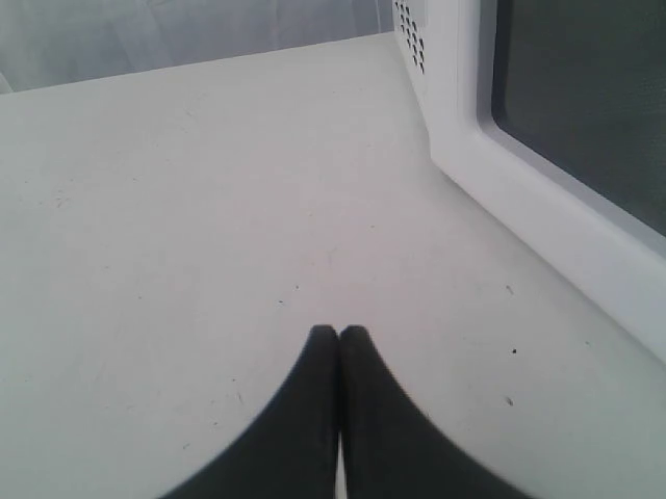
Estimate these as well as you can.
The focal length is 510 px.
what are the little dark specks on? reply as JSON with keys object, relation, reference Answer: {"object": "dark specks", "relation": "on", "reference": "white flat surface"}
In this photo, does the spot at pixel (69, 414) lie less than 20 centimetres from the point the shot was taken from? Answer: No.
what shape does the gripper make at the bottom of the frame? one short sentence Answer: It makes a triangle pointing up, split down the middle.
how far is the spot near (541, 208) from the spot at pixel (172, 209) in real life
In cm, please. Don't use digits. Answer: Thirty-one centimetres.
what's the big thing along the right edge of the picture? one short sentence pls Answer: It's a boxy white casing with a dark panel set into it, possibly a monitor.
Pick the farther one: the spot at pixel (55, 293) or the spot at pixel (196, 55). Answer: The spot at pixel (196, 55).
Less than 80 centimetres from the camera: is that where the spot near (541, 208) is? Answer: Yes.
